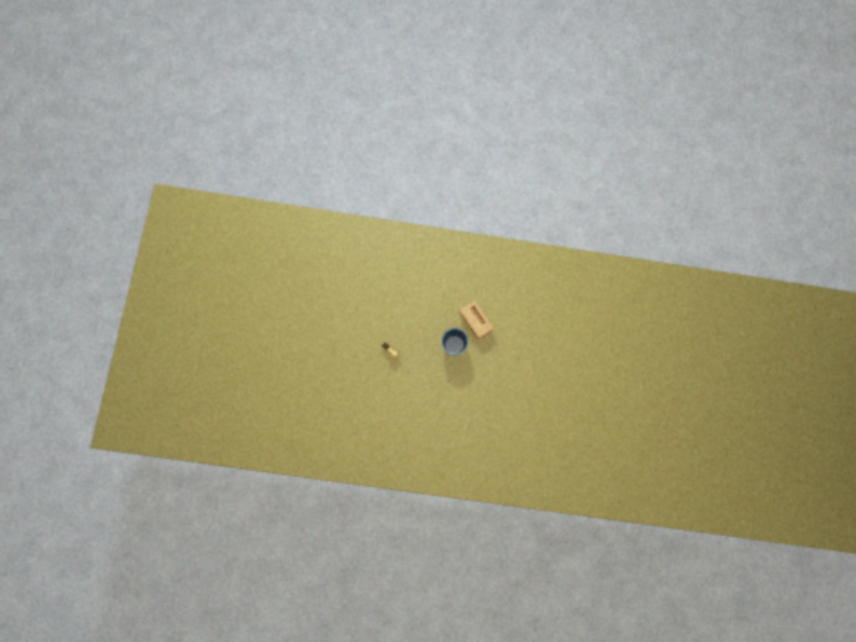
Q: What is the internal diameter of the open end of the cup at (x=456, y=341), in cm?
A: 4.6
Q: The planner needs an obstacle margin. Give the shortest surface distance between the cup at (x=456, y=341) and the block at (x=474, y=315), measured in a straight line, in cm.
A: 1.9
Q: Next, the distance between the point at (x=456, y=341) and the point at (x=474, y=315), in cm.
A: 6.2
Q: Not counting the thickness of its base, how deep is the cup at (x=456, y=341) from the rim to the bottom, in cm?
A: 4.1
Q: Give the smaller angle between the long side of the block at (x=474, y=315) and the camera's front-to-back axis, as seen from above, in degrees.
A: 28
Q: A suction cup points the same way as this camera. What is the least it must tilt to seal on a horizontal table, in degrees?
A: 11
